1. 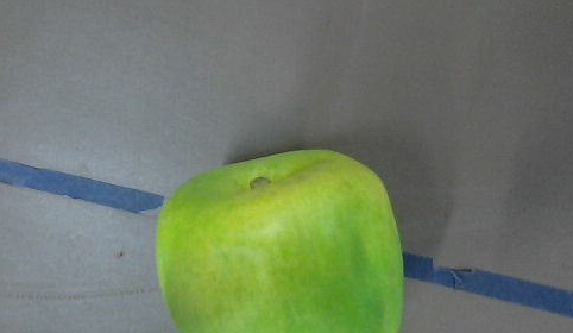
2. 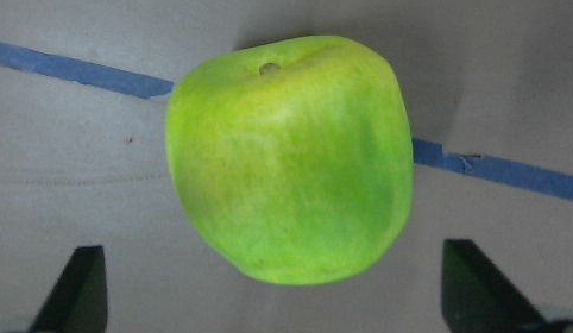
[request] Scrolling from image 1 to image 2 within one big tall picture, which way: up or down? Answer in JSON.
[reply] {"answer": "down"}
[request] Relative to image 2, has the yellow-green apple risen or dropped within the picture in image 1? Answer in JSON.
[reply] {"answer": "dropped"}
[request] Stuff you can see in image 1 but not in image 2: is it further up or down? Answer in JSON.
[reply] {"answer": "up"}
